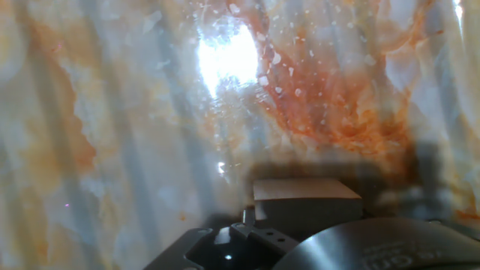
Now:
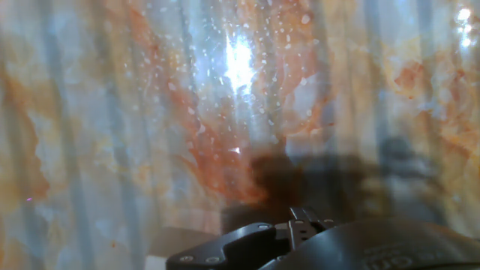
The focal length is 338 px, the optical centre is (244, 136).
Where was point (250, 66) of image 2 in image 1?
out of view
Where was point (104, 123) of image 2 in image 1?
[156, 65]
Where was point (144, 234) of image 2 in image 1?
[218, 199]
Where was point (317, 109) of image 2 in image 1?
[420, 14]
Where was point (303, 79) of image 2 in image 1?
out of view
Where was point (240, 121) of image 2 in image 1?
[324, 42]
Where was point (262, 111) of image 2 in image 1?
[350, 26]
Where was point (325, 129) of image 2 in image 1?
[432, 39]
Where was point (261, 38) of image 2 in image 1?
out of view
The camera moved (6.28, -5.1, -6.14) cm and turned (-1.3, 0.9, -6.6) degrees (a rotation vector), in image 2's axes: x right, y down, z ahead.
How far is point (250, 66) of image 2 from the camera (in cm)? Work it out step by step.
Same point in image 1: out of view, so can't triangulate
Estimated depth ≈ 29.1 cm
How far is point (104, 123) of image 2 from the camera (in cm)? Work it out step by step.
Same point in image 1: (156, 65)
Lens distortion: small
Without the rotation = (156, 65) rotated by (1.3, -0.9, 6.6) degrees = (159, 47)
Parallax in y = 47 - 123 = -76 px
Pixels from centre = 47 - 136 = -89 px
Depth = (focal length · move down - pixels from centre · move ahead) / parallax = (338 · (-5.1) - (-89) · (-6.14)) / (-76) = (-1723.8 - 546.46) / (-76) = -2270.26 / (-76) = 29.9 cm
